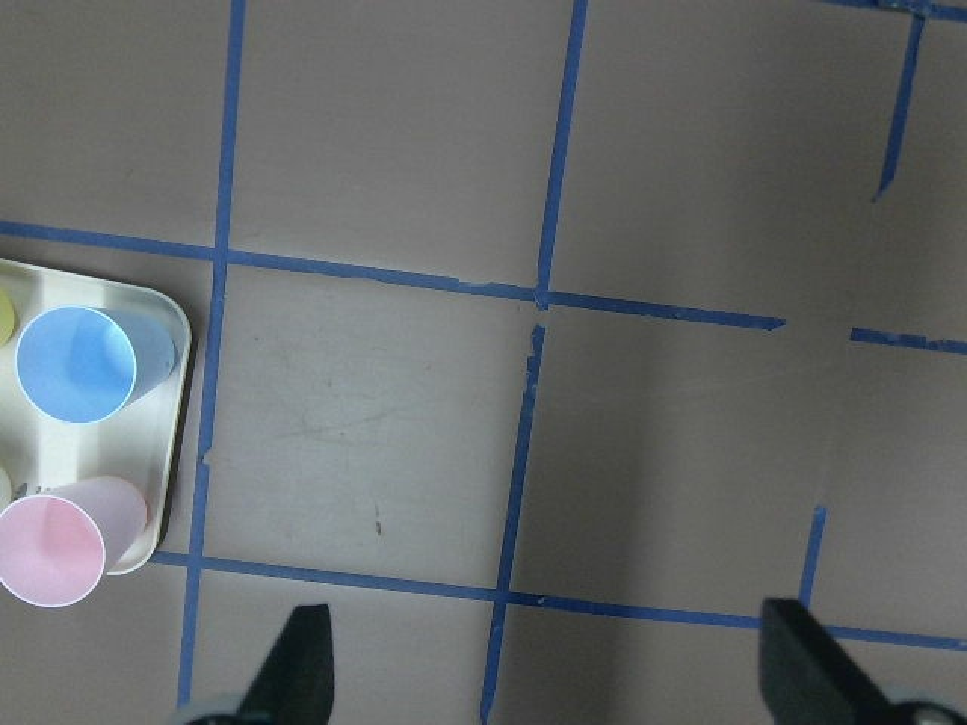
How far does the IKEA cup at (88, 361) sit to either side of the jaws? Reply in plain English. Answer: Maybe 11.6 inches left.
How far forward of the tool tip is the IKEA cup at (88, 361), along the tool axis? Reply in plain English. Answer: About 13.3 inches.
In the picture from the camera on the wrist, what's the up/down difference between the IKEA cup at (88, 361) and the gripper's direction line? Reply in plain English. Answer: Estimate: 1.0 inches up.
